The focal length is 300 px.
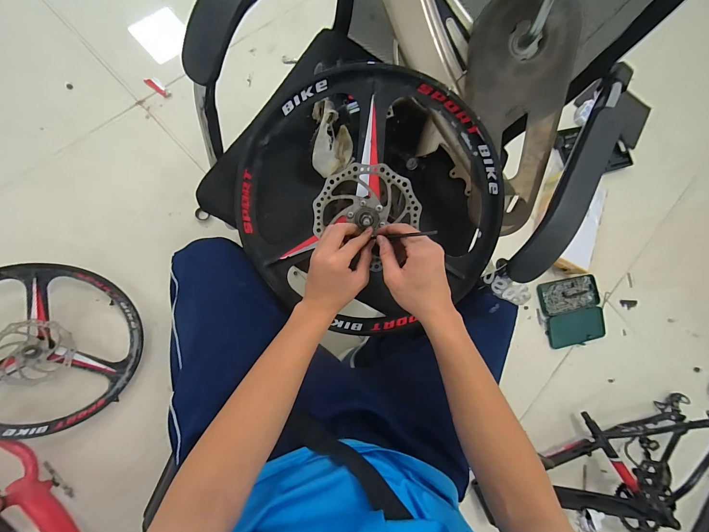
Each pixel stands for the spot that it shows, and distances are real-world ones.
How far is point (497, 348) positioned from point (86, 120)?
4.175 ft

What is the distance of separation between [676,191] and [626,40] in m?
1.47

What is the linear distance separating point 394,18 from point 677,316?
1.60 metres

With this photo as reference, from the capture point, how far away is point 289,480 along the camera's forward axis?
368mm

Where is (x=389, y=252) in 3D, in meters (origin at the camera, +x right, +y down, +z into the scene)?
(0.045, -0.017, 0.386)

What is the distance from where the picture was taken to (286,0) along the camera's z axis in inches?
41.40

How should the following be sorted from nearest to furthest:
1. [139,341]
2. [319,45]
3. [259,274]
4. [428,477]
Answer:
[428,477] < [259,274] < [319,45] < [139,341]

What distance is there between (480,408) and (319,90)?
46.4cm

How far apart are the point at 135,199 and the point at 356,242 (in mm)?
849

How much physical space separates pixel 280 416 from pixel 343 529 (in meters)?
0.12

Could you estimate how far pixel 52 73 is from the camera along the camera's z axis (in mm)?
910

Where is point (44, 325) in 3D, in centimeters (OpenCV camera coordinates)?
(-74.4, 14.3, 72.9)

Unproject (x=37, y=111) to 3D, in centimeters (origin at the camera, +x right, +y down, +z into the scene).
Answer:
(-93.7, -45.7, 89.8)

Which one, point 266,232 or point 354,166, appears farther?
point 266,232

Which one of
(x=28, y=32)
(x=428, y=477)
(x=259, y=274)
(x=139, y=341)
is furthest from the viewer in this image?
(x=28, y=32)

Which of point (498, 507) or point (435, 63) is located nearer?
point (498, 507)

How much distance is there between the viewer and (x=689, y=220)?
1332mm

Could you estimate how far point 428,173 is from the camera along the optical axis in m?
0.61

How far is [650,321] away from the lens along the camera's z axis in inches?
48.38

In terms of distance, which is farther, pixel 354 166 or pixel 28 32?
pixel 28 32

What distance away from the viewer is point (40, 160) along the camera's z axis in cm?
88.7

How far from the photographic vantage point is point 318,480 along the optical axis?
1.197 feet

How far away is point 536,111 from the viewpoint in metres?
0.45
